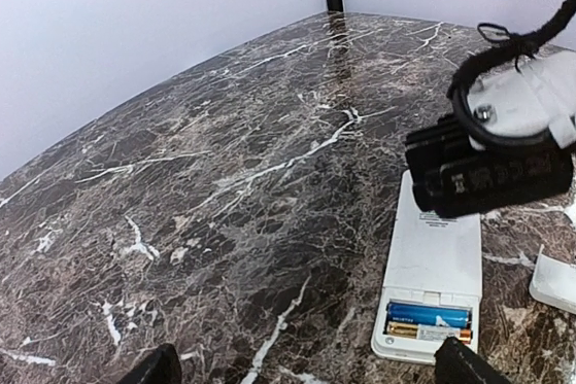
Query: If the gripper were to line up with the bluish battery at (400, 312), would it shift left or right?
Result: right
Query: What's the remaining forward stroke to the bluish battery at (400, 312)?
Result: 2.4 inches
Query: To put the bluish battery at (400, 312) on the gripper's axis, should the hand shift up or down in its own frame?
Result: down
